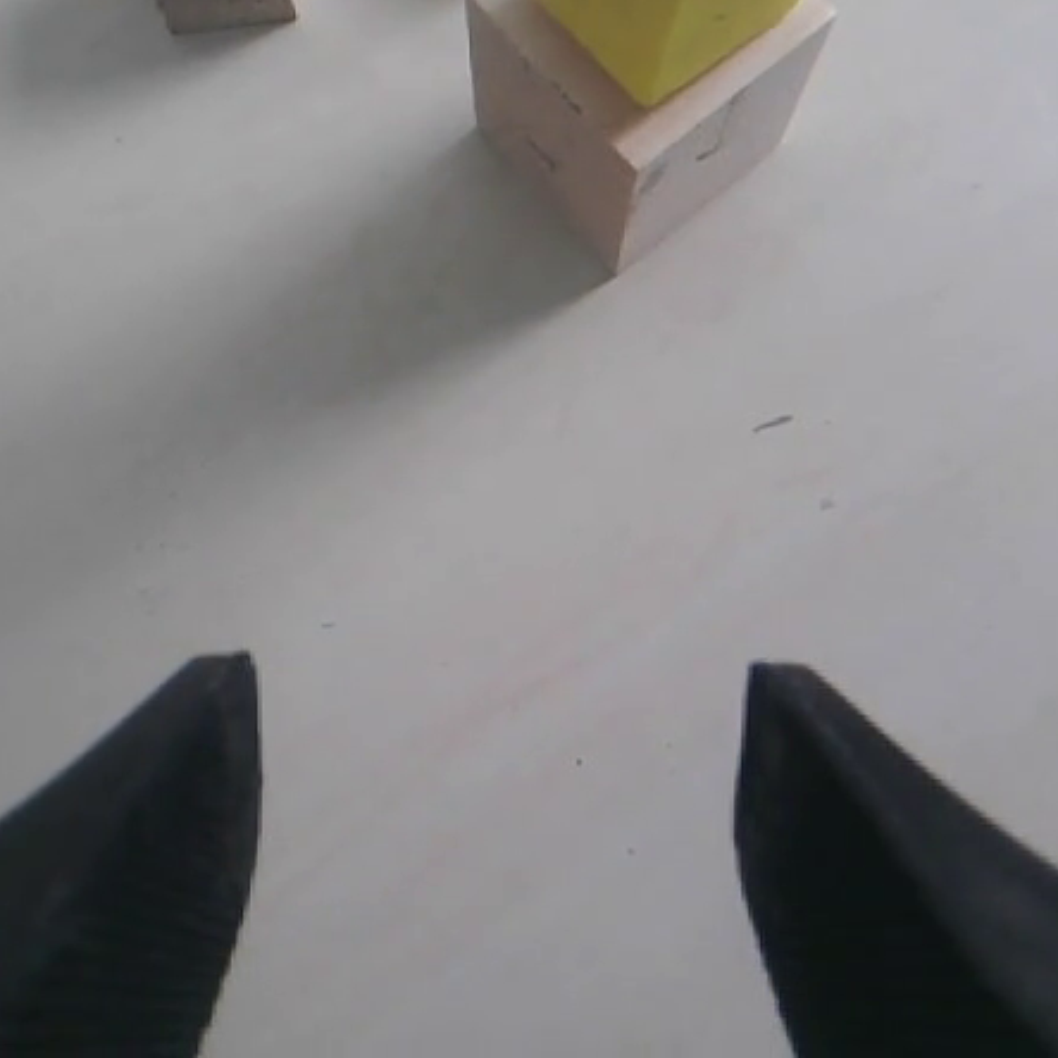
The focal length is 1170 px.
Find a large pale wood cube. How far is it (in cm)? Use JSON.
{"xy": [632, 170], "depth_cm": 34.3}
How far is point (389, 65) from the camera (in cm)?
44.1
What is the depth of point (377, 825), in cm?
37.1
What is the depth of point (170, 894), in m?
0.092
